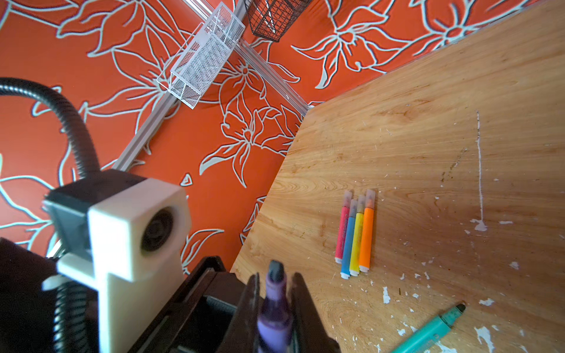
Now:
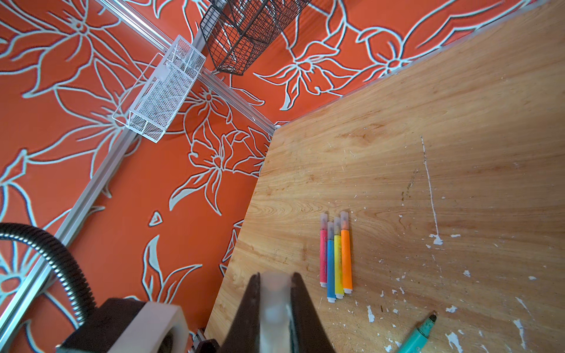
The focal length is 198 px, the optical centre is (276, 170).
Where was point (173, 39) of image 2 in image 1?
[214, 7]
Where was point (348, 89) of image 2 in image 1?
[394, 64]
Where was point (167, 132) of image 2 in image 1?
[203, 101]
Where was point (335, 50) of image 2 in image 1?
[384, 17]
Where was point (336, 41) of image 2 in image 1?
[385, 6]
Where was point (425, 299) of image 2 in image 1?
[454, 287]
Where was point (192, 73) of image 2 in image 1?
[231, 44]
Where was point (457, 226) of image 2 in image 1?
[510, 212]
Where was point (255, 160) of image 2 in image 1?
[284, 139]
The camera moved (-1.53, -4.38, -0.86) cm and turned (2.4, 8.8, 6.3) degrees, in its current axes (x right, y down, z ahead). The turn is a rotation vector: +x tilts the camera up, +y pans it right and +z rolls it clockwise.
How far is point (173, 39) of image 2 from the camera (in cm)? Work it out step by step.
Same point in image 1: (214, 7)
Lens distortion: small, but non-square pixels can throw off triangulation
Depth ≈ 64.1 cm
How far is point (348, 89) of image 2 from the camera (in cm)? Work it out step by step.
Same point in image 1: (394, 64)
Lens distortion: small, but non-square pixels can throw off triangulation
Depth ≈ 59.4 cm
